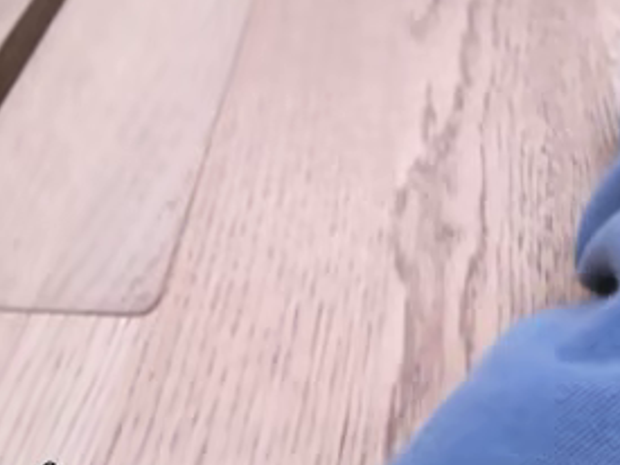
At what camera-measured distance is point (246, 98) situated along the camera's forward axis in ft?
0.928

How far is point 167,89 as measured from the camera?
0.952 ft

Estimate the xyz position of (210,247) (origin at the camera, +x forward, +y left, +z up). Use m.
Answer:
(0.232, 0.028, -0.005)

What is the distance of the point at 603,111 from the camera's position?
262 millimetres

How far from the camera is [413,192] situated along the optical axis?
9.48 inches

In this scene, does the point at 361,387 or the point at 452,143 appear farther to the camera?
the point at 452,143

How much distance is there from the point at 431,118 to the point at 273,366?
0.111 metres

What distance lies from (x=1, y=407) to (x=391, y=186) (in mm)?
124

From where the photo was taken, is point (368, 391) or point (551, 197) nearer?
point (368, 391)

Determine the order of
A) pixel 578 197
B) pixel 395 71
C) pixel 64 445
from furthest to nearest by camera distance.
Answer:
pixel 395 71
pixel 578 197
pixel 64 445

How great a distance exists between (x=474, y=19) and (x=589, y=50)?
46mm

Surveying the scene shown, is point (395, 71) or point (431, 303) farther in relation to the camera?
point (395, 71)

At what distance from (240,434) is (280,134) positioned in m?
0.115

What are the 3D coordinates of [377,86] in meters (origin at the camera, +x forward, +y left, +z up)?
(0.281, -0.024, 0.050)

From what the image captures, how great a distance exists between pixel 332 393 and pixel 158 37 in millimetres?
177

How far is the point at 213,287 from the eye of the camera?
221mm

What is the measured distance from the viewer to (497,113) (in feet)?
0.871

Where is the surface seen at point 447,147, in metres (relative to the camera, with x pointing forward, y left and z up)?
(0.255, -0.044, 0.027)

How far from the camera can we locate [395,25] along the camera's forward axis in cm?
30.8

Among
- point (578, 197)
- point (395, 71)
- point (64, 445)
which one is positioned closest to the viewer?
point (64, 445)

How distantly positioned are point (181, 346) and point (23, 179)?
89 mm

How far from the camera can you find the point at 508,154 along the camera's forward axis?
250 mm

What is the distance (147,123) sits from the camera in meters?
0.277
